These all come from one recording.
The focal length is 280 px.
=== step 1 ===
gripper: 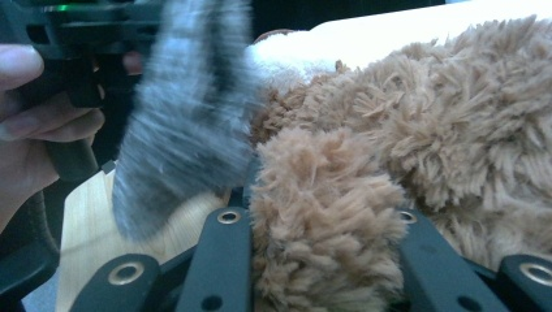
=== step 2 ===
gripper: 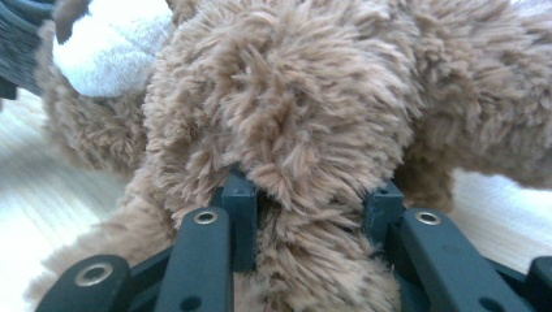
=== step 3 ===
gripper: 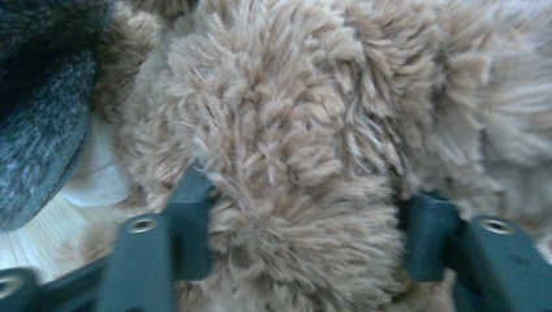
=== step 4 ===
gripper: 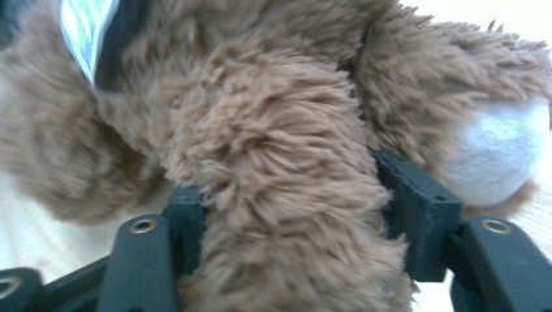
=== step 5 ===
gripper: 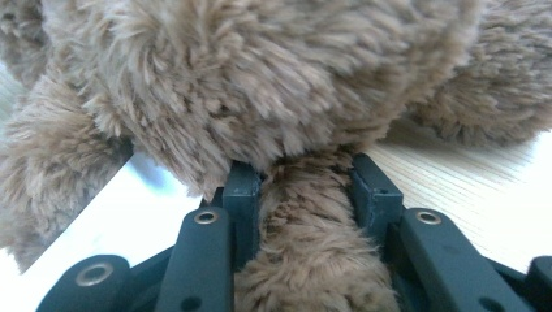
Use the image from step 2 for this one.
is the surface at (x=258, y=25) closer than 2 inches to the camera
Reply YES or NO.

NO

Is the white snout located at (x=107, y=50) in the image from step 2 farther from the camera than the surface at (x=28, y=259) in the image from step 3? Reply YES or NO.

NO

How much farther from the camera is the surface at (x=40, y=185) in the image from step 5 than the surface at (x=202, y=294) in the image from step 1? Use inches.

2.1 inches

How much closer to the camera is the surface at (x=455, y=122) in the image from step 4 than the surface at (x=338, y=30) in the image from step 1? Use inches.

17.4 inches

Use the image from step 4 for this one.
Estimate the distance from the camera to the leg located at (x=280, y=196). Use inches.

~2.9 inches

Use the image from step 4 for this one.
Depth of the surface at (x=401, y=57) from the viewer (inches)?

~3.8 inches

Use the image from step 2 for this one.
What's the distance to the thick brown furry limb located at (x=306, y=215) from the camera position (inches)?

~3.0 inches

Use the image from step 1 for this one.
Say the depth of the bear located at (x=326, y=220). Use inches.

~2.7 inches

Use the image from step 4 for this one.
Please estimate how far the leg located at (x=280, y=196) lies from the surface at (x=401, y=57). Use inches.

~2.5 inches

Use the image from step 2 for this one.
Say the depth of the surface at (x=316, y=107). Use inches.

~3.0 inches

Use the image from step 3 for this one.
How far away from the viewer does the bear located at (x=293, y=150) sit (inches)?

~3.2 inches

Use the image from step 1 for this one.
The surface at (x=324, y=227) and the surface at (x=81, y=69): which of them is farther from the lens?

the surface at (x=81, y=69)

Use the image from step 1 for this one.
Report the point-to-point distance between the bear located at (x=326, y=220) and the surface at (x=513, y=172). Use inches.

~2.1 inches

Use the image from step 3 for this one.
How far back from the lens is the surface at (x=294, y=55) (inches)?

~3.2 inches

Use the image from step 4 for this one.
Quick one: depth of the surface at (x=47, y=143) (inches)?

~4.2 inches

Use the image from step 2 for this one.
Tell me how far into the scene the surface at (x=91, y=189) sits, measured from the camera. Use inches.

~8.5 inches

